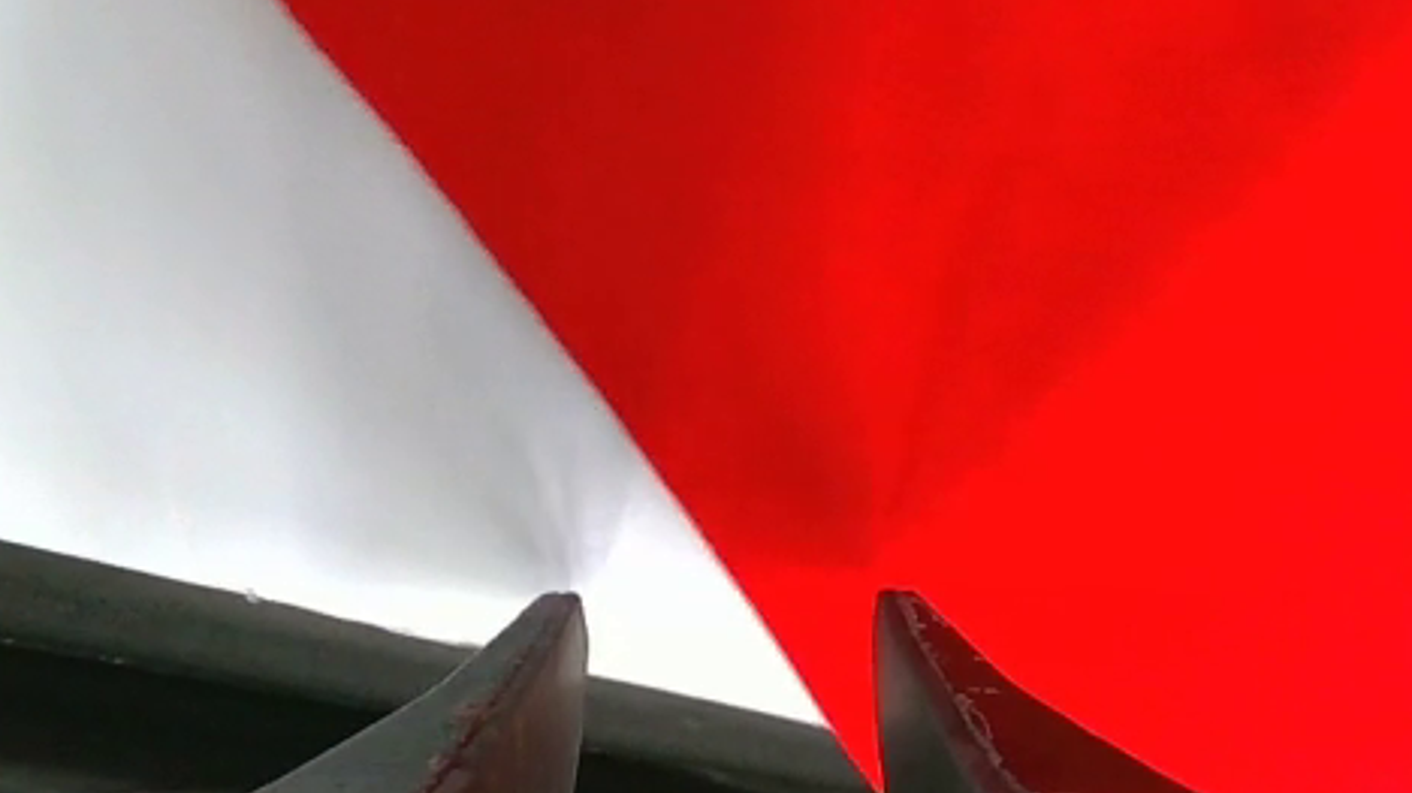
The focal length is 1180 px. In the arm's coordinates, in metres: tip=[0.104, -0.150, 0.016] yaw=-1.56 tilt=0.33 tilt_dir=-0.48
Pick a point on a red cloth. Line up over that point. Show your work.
Red cloth: at (1099, 197)
Spot straight below the gripper: (710, 565)
Gap right in the image: about 0.048 m
Gap up in the image: about 0.048 m
Image right, in the arm's axes = (cos(yaw), sin(yaw)) = (cos(-1.56), sin(-1.56)) = (0.011, -1.000)
Image up, in the arm's axes = (-sin(yaw), cos(yaw)) = (1.000, 0.011)
Move = gap right * image right + gap up * image up = 0.048 * (0.011, -1.000) + 0.048 * (1.000, 0.011) = (0.049, -0.047) m
Goal = tip + move = (0.104, -0.150) + (0.049, -0.047) = (0.153, -0.197) m
Length of the move = sqrt(0.049^2 + (-0.047)^2) = 0.068 m
Lined up to begin with (within 0.02 m)? 0.068 >= 0.02, so no
